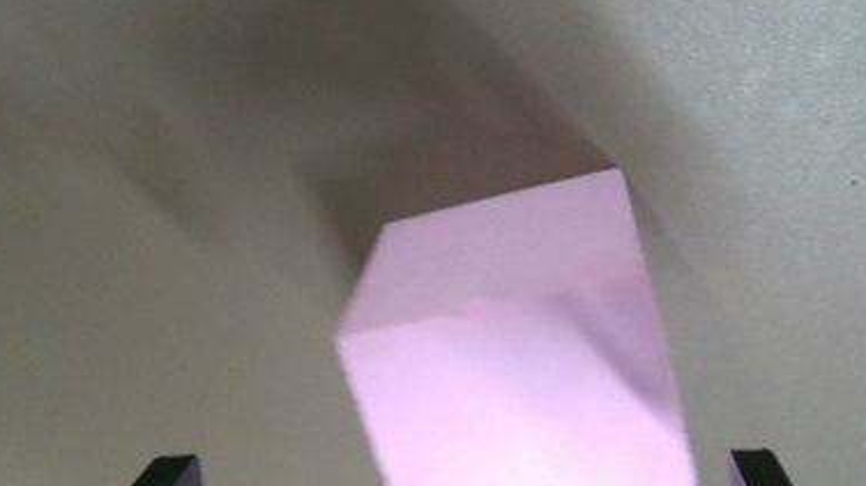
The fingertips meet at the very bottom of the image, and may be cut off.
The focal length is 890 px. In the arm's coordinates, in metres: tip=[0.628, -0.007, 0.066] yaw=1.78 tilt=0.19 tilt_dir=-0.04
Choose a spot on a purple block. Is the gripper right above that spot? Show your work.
Purple block: pixel (505, 355)
Spot straight below the gripper: (473, 438)
Offset right in the picture ≈ 0.007 m
Offset up in the picture ≈ 0.018 m
Picture right, in the arm's axes = (cos(yaw), sin(yaw)) = (cos(1.78), sin(1.78)) = (-0.208, 0.978)
Picture up, in the arm's axes = (-sin(yaw), cos(yaw)) = (-0.978, -0.208)
Move = offset right × picture right + offset up × picture up = 0.007 × (-0.208, 0.978) + 0.018 × (-0.978, -0.208) = (-0.019, 0.003) m
Target = tip + move = (0.628, -0.007) + (-0.019, 0.003) = (0.609, -0.004) m
Length of the move = √((-0.019)² + 0.003²) = 0.019 m
Lined up (within 0.02 m)? 0.019 < 0.02, so yes
